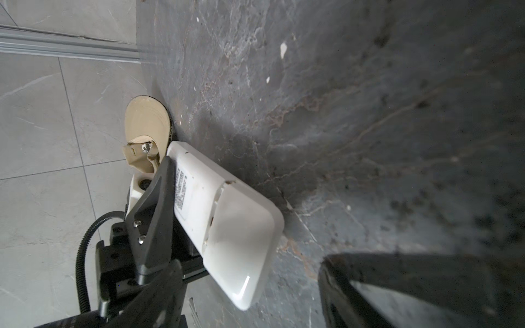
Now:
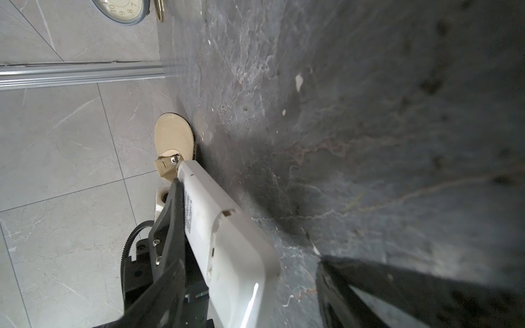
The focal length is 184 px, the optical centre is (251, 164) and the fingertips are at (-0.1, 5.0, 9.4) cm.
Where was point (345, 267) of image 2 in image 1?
[313, 213]
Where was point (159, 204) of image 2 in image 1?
[135, 189]
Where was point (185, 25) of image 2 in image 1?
[171, 3]
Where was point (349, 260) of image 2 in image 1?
[317, 205]
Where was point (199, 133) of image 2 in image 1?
[176, 117]
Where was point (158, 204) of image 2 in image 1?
[134, 190]
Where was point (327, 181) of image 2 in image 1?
[302, 137]
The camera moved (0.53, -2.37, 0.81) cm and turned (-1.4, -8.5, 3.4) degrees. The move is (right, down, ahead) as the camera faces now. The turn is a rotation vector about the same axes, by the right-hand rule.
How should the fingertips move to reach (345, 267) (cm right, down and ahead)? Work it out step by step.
In image 1: (313, 213)
Lens distortion: small
Corrected for the turn = (313, 213) rotated by (1.4, 8.5, -3.4) degrees = (348, 206)
Disparity in y = 206 - 267 = -61 px
Pixels from centre = 206 - 164 = 42 px
Depth = (focal length * move down - pixels from centre * move ahead) / disparity = (184 * (-2.37) - 42 * 0.81) / (-61) = (-436.08 - 34.02) / (-61) = -470.1 / (-61) = 7.7 cm
Right of the camera: about 3.9 cm
Down from the camera: about 4.1 cm
Offset = (right, down, depth) - fingertips = (3.9, 4.1, 7.7) - (-0.1, 5.0, 9.4) = (4.0, -0.9, -1.7) cm
Between the fingers? maybe
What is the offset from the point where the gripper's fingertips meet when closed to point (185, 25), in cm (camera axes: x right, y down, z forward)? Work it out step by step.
In image 1: (171, 3)
Lens distortion: small, but non-square pixels can throw off triangulation
Estimated depth: about 20.6 cm
Right of the camera: about -7.4 cm
Down from the camera: about -14.7 cm
Offset = (right, down, depth) - fingertips = (-7.4, -14.7, 20.6) - (-0.1, 5.0, 9.4) = (-7.3, -19.7, 11.2) cm
Between the fingers? no
